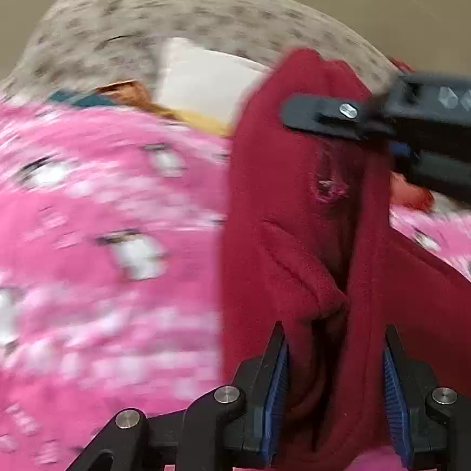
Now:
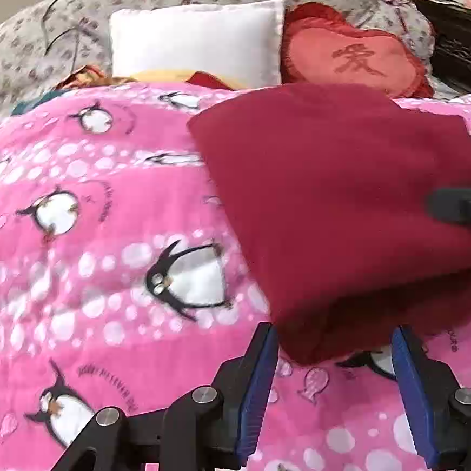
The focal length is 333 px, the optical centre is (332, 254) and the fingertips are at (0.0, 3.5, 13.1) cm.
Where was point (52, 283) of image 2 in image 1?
[120, 324]
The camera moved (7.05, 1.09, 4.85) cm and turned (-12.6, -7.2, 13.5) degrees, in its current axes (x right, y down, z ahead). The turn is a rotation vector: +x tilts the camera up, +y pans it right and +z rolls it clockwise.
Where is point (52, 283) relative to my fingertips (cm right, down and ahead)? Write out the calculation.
Same point in image 1: (120, 324)
Lens distortion: too large to triangulate
Depth by eye ~ 15.0 cm
Right of the camera ~ -17.2 cm
Down from the camera ~ 1.8 cm
Offset = (right, down, depth) - fingertips = (-17.2, 1.8, 15.0) - (0.0, 3.5, 13.1) = (-17.2, -1.7, 1.9) cm
Between the fingers? no
